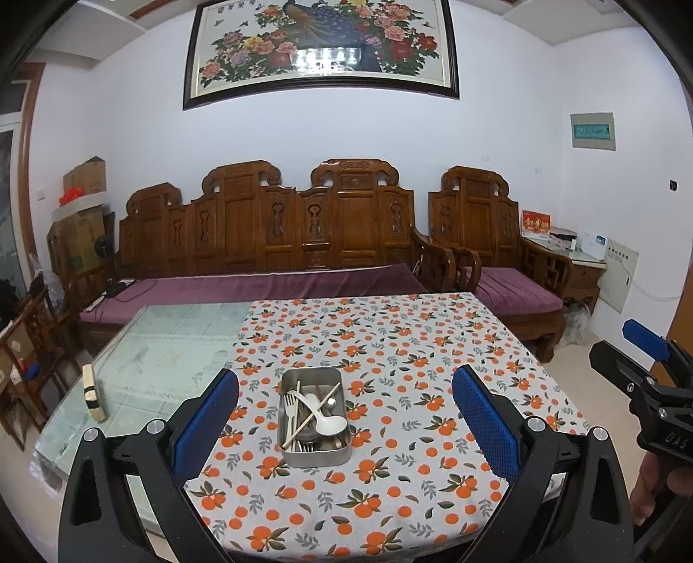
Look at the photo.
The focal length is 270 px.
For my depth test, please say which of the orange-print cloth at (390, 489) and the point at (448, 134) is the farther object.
The point at (448, 134)
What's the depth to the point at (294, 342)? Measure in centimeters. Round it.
Roughly 72 centimeters
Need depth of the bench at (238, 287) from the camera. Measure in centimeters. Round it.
Roughly 133 centimeters
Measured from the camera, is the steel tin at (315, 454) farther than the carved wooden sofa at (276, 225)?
No
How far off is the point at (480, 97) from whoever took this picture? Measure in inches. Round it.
Roughly 50 inches
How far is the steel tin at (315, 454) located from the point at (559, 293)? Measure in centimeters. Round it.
Roughly 153 centimeters
